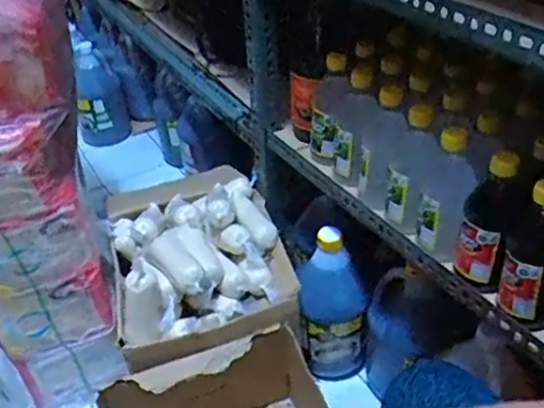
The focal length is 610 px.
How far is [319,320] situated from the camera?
1003 millimetres

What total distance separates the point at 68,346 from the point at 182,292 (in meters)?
0.247

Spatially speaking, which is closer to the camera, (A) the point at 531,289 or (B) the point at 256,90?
(A) the point at 531,289

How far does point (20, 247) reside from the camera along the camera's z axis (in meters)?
0.892

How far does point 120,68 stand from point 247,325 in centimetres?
108.2

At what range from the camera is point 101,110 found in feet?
5.629

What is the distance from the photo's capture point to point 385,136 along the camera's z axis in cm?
78.4

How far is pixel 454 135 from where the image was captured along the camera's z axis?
680mm

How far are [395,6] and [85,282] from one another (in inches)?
24.74

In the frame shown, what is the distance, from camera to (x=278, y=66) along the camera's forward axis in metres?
0.968

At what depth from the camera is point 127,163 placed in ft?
6.042

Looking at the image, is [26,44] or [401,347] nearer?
[26,44]

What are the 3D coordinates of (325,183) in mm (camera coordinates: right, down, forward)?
(82, -31, 930)

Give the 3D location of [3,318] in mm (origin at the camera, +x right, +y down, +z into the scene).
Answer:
(-422, 179, 943)

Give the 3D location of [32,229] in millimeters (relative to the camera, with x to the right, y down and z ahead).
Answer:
(-354, 38, 888)

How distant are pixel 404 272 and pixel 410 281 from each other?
0.053 ft

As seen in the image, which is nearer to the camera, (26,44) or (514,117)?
(514,117)

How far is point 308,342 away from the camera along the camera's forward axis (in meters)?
1.032

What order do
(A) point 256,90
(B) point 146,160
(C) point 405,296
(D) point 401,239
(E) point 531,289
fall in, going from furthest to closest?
(B) point 146,160 > (A) point 256,90 > (C) point 405,296 > (D) point 401,239 > (E) point 531,289

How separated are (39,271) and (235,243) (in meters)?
0.308

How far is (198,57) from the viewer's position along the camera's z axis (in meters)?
1.332

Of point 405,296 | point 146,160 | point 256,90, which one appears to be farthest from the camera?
point 146,160

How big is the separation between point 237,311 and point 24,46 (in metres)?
0.497
